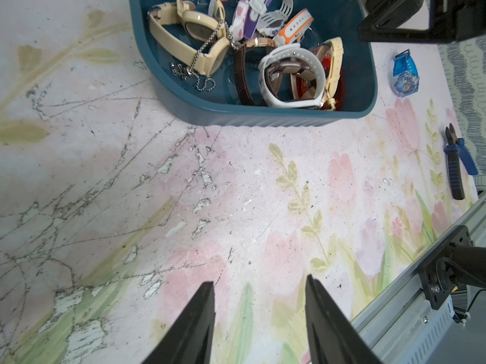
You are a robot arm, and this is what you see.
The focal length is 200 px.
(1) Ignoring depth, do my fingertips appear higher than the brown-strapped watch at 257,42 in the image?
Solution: no
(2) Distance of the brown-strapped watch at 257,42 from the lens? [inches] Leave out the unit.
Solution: 8.0
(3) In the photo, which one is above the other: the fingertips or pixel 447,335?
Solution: the fingertips
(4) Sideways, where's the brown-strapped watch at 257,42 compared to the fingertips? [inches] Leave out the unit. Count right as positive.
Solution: -0.1
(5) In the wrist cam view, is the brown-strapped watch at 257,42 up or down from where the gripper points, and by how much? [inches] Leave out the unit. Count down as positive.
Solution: -4.3
